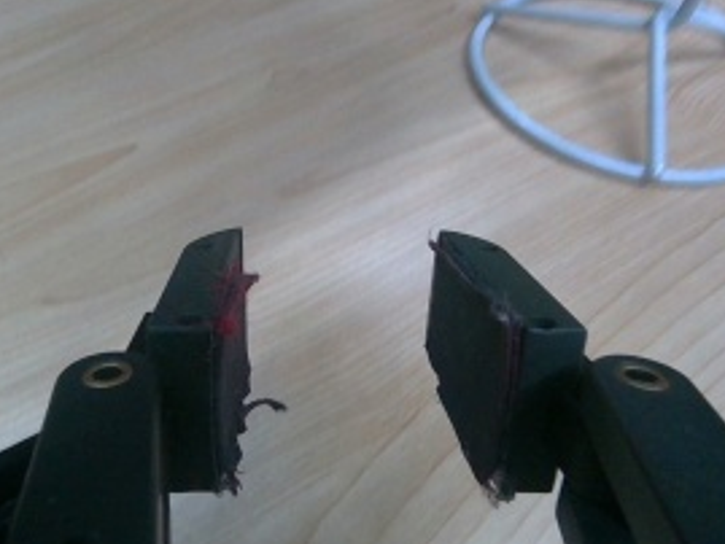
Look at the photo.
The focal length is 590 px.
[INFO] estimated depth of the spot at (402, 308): 19.7 cm.
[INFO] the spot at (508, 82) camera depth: 26.8 cm.
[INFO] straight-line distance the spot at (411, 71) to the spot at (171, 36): 11.4 cm.
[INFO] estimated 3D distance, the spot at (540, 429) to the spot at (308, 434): 9.8 cm.
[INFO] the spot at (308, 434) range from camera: 16.9 cm.
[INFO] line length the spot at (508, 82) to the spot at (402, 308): 13.0 cm.
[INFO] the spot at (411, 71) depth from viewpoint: 26.7 cm.
